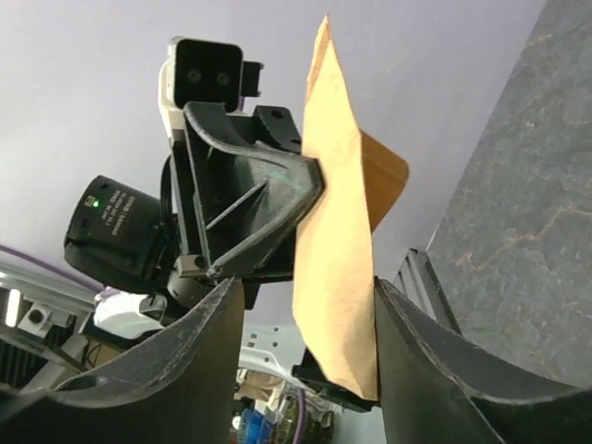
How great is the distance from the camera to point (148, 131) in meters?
0.760

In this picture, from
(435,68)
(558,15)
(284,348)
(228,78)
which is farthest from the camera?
(435,68)

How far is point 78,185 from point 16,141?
116mm

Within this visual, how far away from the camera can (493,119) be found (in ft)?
2.104

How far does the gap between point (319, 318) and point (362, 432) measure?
2.083 feet

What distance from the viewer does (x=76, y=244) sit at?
331 millimetres

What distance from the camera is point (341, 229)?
0.512 ft

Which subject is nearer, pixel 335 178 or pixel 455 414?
pixel 455 414

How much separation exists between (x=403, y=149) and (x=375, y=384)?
2.101 feet

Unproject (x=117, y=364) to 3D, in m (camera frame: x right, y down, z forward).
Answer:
(-0.032, 0.025, 0.086)

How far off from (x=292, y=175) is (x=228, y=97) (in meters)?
0.141

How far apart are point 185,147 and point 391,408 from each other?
20.9 centimetres

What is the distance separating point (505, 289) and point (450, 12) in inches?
16.46

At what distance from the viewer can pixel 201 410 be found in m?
0.088

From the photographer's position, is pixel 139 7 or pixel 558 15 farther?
pixel 139 7

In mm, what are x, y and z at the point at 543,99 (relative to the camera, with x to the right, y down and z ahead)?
(272, -134, 518)

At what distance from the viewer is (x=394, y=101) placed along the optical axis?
718mm

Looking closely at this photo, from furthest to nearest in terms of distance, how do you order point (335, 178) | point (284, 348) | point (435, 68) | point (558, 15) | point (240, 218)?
point (435, 68) > point (558, 15) > point (284, 348) > point (240, 218) > point (335, 178)

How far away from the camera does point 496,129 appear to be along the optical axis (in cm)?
61.8

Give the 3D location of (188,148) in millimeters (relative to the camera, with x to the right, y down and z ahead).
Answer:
(-58, -40, 266)

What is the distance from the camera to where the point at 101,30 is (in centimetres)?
71.6

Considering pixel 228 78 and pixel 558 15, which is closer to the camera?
pixel 228 78

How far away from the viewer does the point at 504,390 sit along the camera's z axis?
0.212 ft
